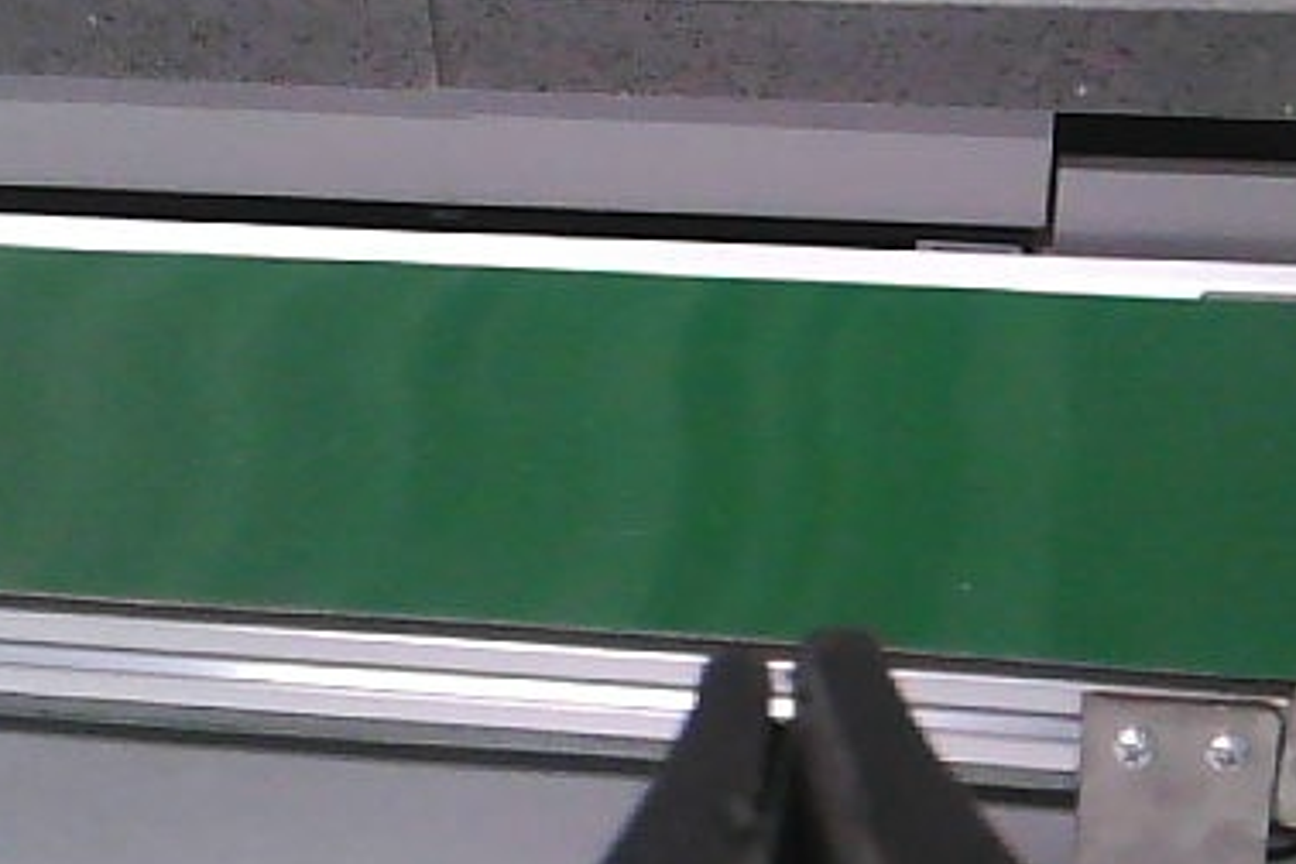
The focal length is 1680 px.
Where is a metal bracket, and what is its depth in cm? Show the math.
Pixel: (1177, 769)
Opposite edges: (1077, 837), (1261, 853)
Size in pixels = √((1261 − 1077)² + (853 − 837)²) = 185 px
Physical size ≈ 3.2 cm
Distance = focal length × physical size / size in pixels = 1680 × 3.2 / 185 = 29.1 cm
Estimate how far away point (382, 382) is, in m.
0.40
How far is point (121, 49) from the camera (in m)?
0.62
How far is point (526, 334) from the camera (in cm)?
41.5
